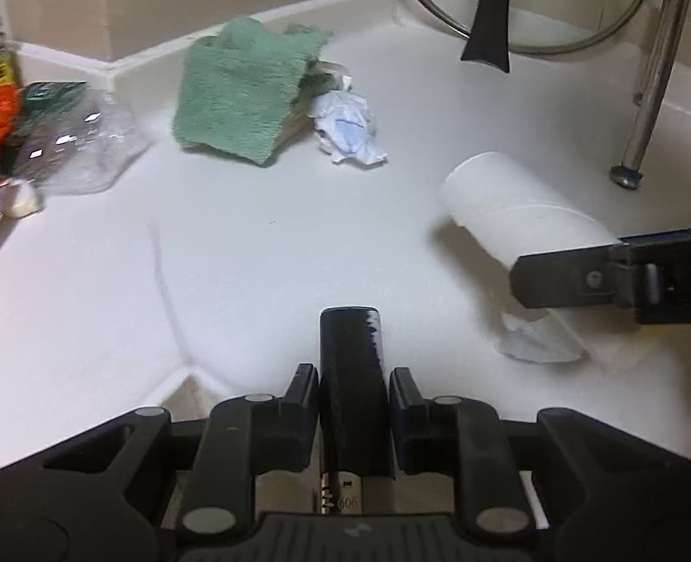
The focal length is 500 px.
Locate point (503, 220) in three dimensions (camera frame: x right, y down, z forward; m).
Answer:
(0.063, -0.024, 0.193)

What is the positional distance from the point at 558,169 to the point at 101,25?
365 mm

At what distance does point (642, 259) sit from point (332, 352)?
9.6 cm

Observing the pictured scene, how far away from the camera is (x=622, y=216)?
0.315 m

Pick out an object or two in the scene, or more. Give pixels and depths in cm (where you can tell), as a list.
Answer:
- white counter (247,247): 26.6 cm
- crushed clear plastic bottle (80,144)
- folded green cloth (243,96): 29.3 cm
- curved metal tube (658,51): 27.9 cm
- crumpled white paper ball (347,126): 31.7 cm

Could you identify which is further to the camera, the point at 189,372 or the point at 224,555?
the point at 189,372

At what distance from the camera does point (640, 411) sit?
19.6cm

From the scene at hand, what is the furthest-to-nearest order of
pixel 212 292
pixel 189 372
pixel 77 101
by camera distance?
pixel 77 101 → pixel 212 292 → pixel 189 372

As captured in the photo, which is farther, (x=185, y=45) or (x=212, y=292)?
(x=185, y=45)

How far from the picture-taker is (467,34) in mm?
582

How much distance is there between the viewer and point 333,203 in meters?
0.300

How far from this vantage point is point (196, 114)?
0.304 metres

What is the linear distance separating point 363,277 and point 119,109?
219mm

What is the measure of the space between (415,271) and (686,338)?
16.0cm

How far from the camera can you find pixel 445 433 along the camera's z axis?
0.318 ft

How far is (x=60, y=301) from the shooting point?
22.8cm

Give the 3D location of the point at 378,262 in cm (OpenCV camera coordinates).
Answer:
(1.7, -1.0, 26.3)

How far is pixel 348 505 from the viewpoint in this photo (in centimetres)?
11.4
